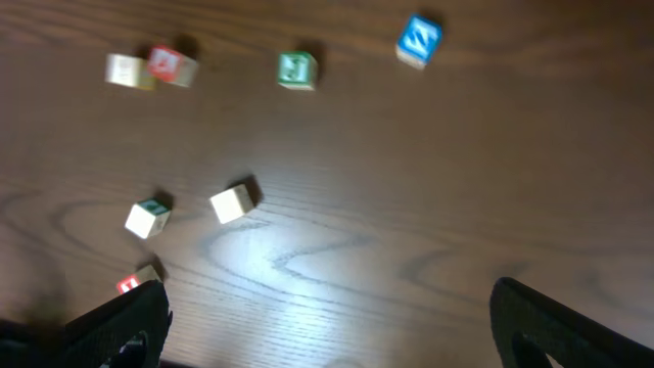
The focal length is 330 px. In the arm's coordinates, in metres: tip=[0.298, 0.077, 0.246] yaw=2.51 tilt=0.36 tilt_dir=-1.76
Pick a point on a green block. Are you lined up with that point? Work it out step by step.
Green block: at (298, 65)
Going straight down, the gripper lands at: (365, 191)
Offset right in the image ≈ -0.062 m
Offset up in the image ≈ 0.122 m
Image right, in the arm's axes = (cos(yaw), sin(yaw)) = (cos(2.51), sin(2.51)) = (-0.807, 0.590)
Image up, in the arm's axes = (-sin(yaw), cos(yaw)) = (-0.590, -0.807)
Move = offset right * image right + offset up * image up = -0.062 * (-0.807, 0.590) + 0.122 * (-0.590, -0.807) = (-0.022, -0.135) m
Target = tip + move = (0.298, 0.077) + (-0.022, -0.135) = (0.276, -0.058) m
Length of the move = sqrt((-0.022)^2 + (-0.135)^2) = 0.137 m
Lined up (within 0.02 m)? 0.137 >= 0.02, so no
